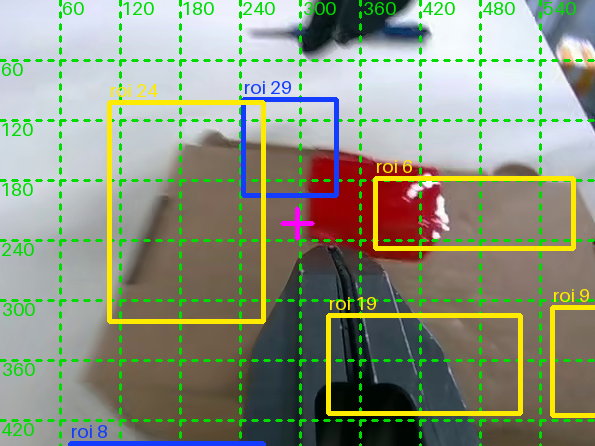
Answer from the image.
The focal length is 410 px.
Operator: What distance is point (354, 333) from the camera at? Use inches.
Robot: About 2.5 in
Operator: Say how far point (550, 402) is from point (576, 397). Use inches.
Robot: About 0.3 in
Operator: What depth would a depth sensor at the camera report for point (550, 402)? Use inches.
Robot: About 4.0 in
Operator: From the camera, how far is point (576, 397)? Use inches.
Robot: About 4.0 in
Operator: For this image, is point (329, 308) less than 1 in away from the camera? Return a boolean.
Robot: False
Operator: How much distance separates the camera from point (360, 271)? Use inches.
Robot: About 2.9 in
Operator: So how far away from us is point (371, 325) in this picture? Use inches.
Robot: About 2.4 in
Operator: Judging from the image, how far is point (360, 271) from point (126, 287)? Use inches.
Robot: About 3.2 in
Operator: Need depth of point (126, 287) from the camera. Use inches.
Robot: About 4.9 in
